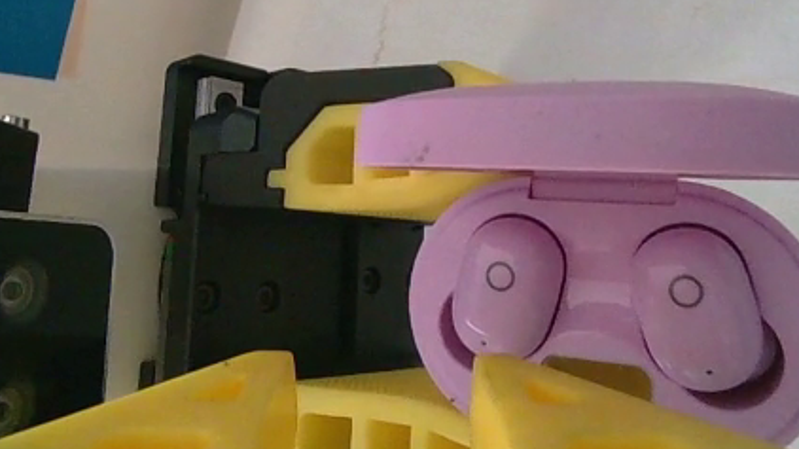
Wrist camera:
**Question:** Suppose a robot labels objects in order along a horizontal pass, and the earbud seen at [707, 338] gets a later label than the lid seen at [559, 129]. Did it start at the left or right?
(A) right
(B) left
**Answer:** B

**Question:** If a vertical crop line were drawn between the lid seen at [559, 129] and the earbud seen at [707, 338], which side, right or left, should you keep to retain the earbud seen at [707, 338]?
(A) right
(B) left
**Answer:** A

